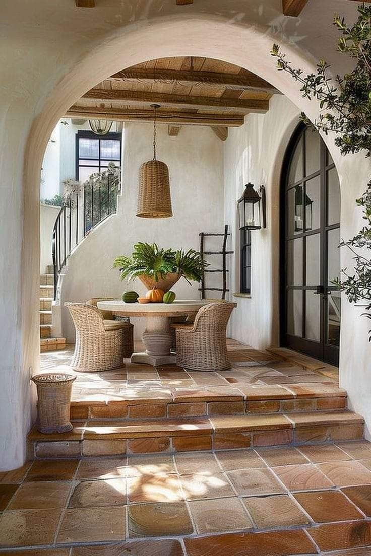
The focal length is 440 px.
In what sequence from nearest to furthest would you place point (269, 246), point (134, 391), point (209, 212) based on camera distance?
point (134, 391), point (269, 246), point (209, 212)

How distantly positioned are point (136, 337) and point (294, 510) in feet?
15.3

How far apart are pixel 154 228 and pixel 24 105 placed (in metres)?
4.11

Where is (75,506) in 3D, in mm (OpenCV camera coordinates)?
(-549, 1145, 2193)

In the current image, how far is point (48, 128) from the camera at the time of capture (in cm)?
304

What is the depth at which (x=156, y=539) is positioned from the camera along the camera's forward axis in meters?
1.93

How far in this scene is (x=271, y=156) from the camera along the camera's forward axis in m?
5.01

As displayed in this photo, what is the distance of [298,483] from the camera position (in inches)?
95.3

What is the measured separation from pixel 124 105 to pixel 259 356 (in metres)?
3.29

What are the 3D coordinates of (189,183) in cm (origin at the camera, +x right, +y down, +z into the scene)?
(6, -150, 691)

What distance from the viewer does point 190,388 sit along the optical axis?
11.2 ft

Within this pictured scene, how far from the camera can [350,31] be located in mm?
1876

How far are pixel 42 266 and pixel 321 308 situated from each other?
5300mm

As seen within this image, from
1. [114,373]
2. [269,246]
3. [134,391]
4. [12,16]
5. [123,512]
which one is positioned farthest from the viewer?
[269,246]

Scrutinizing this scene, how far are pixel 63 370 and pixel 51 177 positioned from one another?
20.5ft

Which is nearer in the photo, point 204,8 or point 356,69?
point 356,69

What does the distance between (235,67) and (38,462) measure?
3757 millimetres

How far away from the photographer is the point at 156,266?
4559 mm

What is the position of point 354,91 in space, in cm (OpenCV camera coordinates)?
(84, -92, 217)

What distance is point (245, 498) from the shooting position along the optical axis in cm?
226

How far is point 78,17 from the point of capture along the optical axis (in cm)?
272

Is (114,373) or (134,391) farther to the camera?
(114,373)

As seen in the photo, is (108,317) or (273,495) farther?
(108,317)
